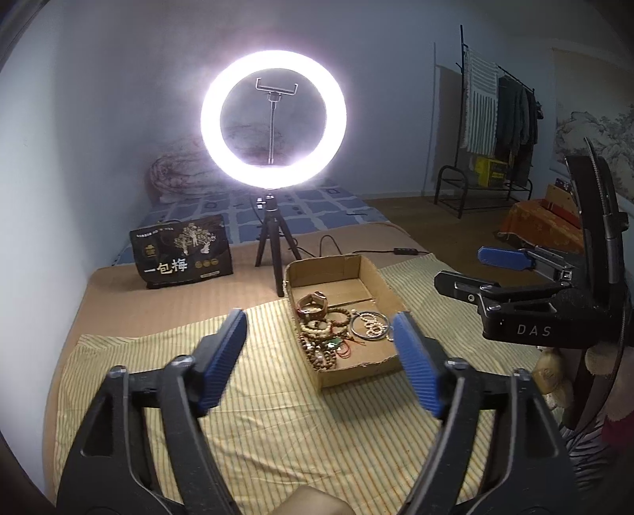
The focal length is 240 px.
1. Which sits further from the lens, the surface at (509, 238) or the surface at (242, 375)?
The surface at (509, 238)
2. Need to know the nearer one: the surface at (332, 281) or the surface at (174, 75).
The surface at (332, 281)
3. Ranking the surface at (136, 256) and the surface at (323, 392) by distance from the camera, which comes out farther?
The surface at (136, 256)
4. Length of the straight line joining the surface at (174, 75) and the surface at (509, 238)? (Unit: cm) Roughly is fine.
Approx. 246 centimeters
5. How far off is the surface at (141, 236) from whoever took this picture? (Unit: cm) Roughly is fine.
Approx. 43 centimeters
